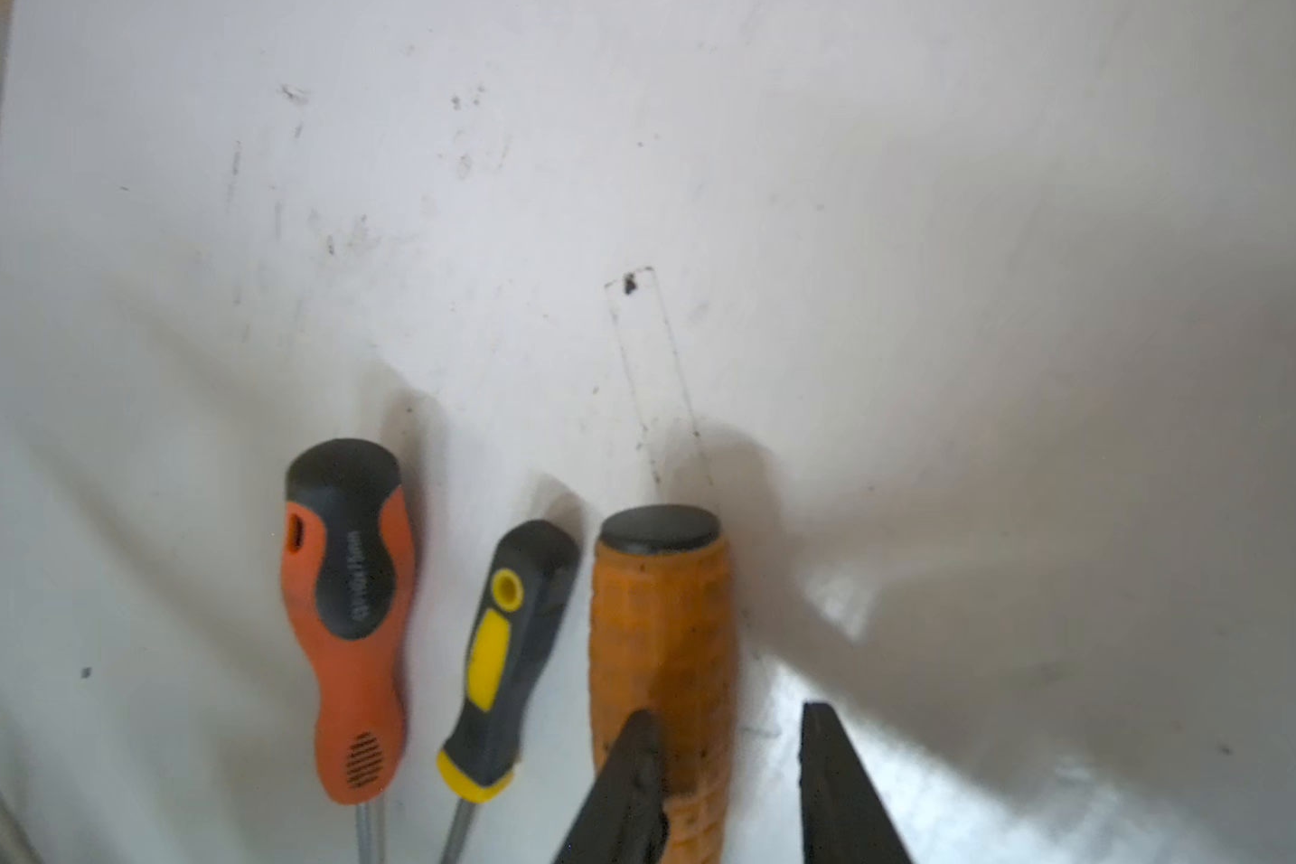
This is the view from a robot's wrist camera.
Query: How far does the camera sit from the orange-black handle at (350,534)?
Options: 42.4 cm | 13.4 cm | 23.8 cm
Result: 13.4 cm
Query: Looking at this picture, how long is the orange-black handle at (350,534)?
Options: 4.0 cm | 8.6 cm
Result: 8.6 cm
